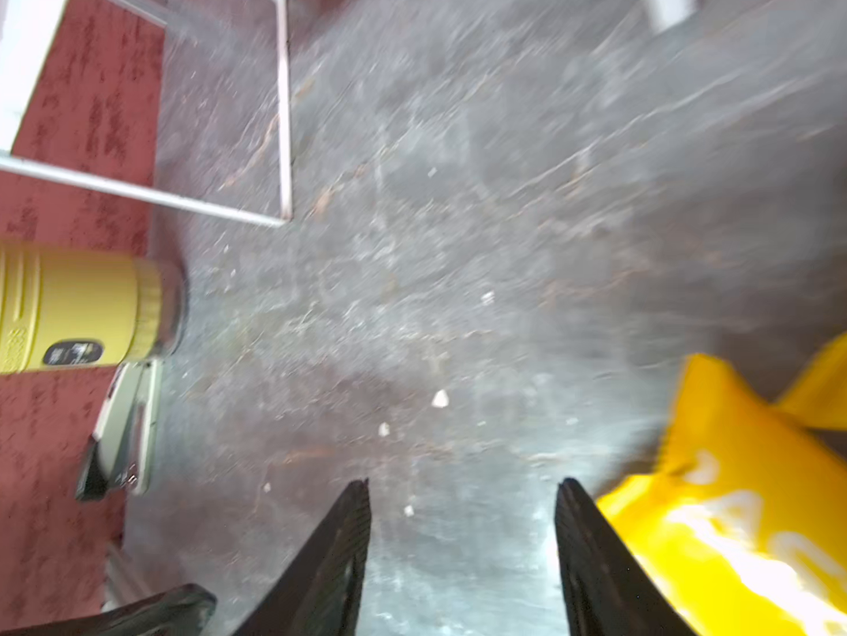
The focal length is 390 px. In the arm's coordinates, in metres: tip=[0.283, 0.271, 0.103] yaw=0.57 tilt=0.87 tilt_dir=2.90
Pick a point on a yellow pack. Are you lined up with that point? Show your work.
Yellow pack: pixel (769, 541)
Spot straight below the gripper: (587, 430)
Error right in the picture ≈ 0.059 m
Error up in the picture ≈ -0.015 m
Picture right, in the arm's axes = (cos(yaw), sin(yaw)) = (cos(0.57), sin(0.57)) = (0.842, 0.540)
Picture up, in the arm's axes = (-sin(yaw), cos(yaw)) = (-0.540, 0.842)
Move = error right × picture right + error up × picture up = 0.059 × (0.842, 0.540) + (-0.015) × (-0.540, 0.842) = (0.058, 0.019) m
New position = tip + move = (0.283, 0.271) + (0.058, 0.019) = (0.341, 0.290) m
Distance to move = √(0.058² + 0.019²) = 0.061 m
Lined up (within 0.02 m)? 0.061 ≥ 0.02, so no
